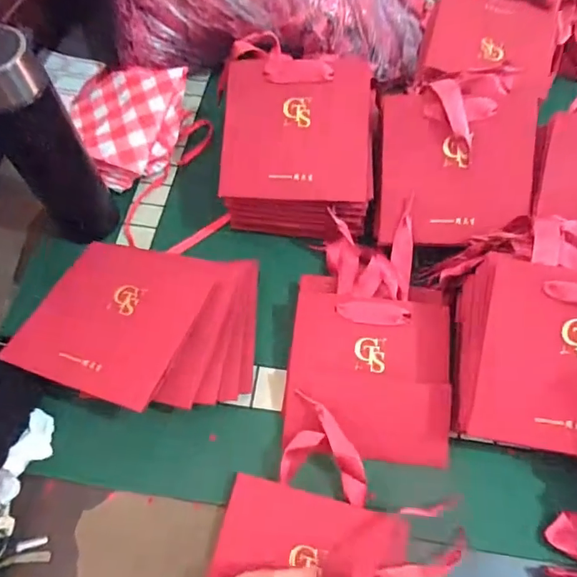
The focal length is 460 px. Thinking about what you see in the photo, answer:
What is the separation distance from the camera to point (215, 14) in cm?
54.6

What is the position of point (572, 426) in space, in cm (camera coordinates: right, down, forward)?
(21.7, 10.6, 35.3)

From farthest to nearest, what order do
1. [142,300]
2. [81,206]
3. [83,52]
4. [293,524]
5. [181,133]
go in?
[83,52] → [181,133] → [81,206] → [142,300] → [293,524]

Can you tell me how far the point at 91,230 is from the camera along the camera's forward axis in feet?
1.64

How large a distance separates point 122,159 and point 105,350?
0.774 feet

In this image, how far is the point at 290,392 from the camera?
1.345ft

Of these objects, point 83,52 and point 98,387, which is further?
point 83,52

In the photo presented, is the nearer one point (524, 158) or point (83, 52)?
point (524, 158)

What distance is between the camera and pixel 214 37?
565mm

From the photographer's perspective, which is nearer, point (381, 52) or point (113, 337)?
point (113, 337)

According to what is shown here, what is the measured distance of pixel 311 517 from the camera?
367mm

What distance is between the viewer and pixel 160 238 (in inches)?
19.92

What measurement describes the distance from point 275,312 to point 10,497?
0.905 ft

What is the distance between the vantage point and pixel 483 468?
40.6cm

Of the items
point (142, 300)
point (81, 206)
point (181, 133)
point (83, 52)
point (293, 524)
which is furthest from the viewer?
point (83, 52)

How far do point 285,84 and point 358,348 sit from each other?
0.869 ft

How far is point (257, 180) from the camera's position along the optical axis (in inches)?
17.35

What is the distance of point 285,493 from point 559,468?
0.733ft

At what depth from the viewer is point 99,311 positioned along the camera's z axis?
0.41 meters

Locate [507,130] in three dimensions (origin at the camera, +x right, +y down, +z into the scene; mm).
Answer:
(206, -148, 434)

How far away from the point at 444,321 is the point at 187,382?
0.24m

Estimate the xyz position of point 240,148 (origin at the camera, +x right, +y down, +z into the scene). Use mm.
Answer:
(-47, -135, 445)

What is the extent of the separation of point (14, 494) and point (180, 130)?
42.4 centimetres
